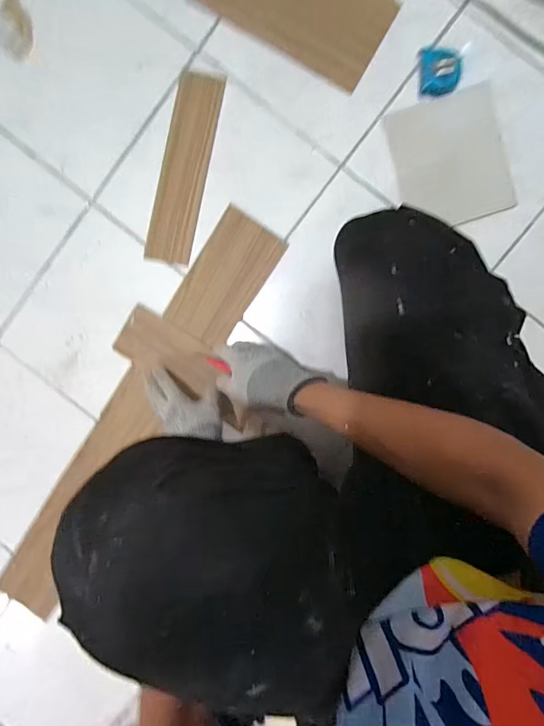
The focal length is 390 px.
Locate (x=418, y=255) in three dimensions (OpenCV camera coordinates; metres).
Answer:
(0.187, -0.138, 0.500)

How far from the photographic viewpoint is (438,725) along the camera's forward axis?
22.5cm

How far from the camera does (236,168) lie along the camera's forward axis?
2.129 feet

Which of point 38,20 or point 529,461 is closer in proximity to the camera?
point 529,461

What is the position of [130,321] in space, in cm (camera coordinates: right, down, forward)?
(-24.8, -7.2, 68.4)

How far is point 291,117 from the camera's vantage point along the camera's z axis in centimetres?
64.4

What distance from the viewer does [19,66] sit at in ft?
2.140

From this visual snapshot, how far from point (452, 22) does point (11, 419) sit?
0.999 metres

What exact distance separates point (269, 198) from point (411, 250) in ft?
0.884

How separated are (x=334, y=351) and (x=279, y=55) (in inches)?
19.51

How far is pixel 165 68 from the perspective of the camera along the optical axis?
0.656 m

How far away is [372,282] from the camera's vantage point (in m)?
0.522

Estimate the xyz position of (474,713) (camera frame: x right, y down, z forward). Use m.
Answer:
(0.110, 0.189, 0.212)

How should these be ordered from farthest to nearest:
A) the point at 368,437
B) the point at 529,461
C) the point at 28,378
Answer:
the point at 28,378 → the point at 368,437 → the point at 529,461

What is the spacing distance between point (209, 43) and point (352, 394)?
2.064 ft

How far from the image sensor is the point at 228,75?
2.106ft

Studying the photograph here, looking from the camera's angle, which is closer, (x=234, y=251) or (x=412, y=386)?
(x=412, y=386)

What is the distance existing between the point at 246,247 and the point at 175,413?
295 mm

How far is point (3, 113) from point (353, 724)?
0.923 metres

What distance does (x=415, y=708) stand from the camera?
240 mm

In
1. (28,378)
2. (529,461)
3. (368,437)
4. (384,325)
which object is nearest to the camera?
(529,461)

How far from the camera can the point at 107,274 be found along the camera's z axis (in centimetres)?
67.7
